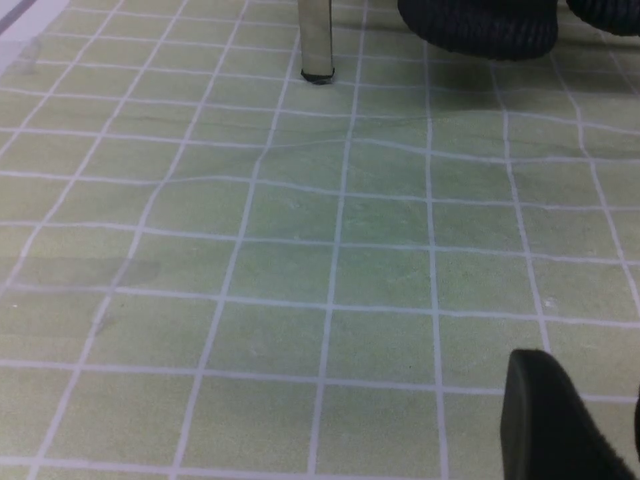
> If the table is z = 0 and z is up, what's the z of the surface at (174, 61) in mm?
0 mm.
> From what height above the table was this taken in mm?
210 mm.
